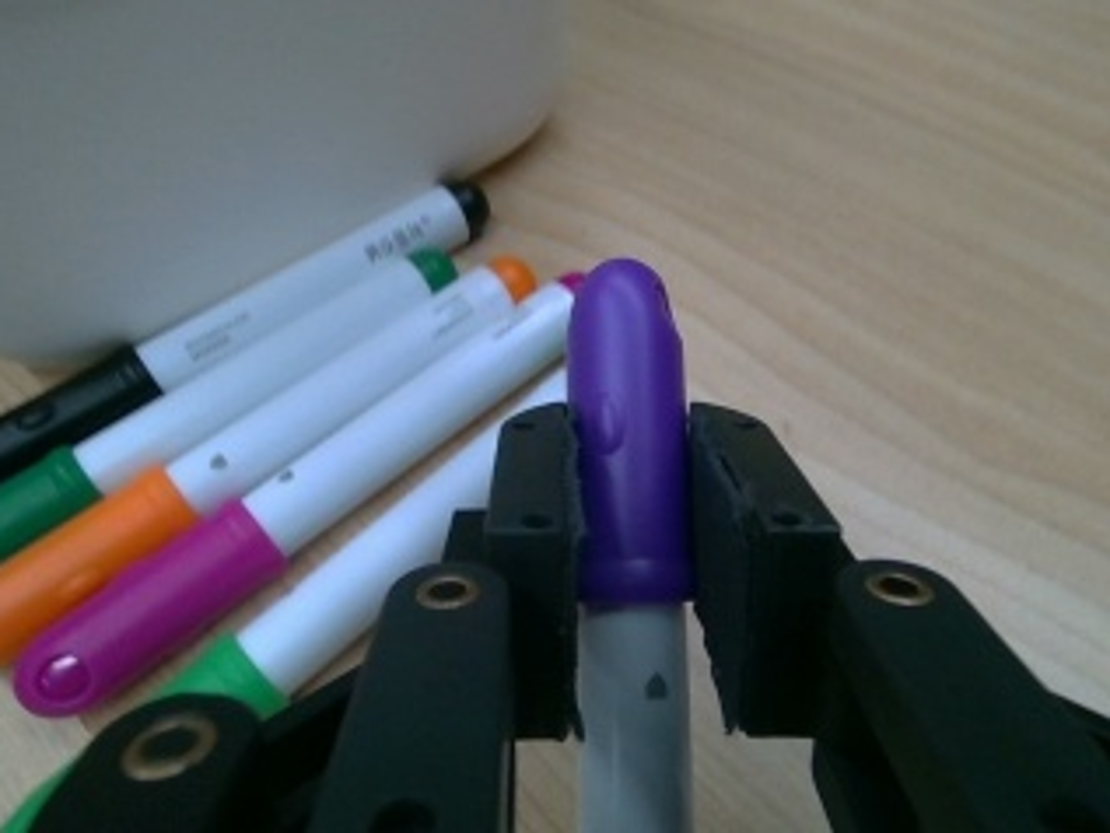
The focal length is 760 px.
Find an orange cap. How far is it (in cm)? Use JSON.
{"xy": [54, 575], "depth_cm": 13.6}
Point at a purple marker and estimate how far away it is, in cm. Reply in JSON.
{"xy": [625, 369], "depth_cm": 9.8}
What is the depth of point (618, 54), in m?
0.241
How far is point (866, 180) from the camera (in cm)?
20.6
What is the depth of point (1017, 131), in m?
0.215
